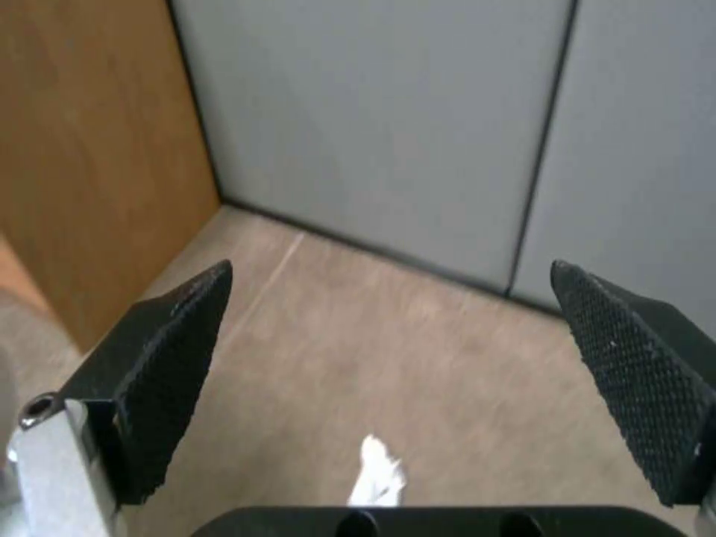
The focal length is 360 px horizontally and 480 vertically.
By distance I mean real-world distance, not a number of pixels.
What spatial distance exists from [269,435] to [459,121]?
14.69 inches

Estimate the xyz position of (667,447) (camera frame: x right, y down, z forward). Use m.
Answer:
(0.064, 0.029, 0.076)

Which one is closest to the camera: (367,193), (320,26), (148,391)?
(148,391)

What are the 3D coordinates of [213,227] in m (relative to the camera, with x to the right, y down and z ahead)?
(-0.272, -0.052, 0.671)

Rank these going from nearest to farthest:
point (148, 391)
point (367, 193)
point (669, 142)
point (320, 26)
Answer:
point (148, 391) < point (669, 142) < point (320, 26) < point (367, 193)

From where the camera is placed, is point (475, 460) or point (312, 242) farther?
point (312, 242)

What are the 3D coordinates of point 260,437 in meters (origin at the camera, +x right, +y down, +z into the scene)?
(-0.123, 0.159, 0.443)

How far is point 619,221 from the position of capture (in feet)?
1.411

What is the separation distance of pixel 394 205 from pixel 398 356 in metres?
0.172

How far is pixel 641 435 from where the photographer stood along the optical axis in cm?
8.3

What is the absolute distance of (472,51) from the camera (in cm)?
40.2

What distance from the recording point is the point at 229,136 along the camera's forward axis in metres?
0.618

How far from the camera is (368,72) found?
463 mm

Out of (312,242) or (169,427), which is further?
(312,242)

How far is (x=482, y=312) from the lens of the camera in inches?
21.13

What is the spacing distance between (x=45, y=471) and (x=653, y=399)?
11.8cm

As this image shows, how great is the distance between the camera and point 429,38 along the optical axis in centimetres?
41.3

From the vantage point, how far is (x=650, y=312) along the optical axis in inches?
3.38

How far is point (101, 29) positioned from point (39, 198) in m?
0.175

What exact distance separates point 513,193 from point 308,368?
1.057 ft

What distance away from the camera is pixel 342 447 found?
1.418 feet

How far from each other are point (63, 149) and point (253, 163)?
0.260 meters

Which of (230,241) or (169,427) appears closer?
(169,427)
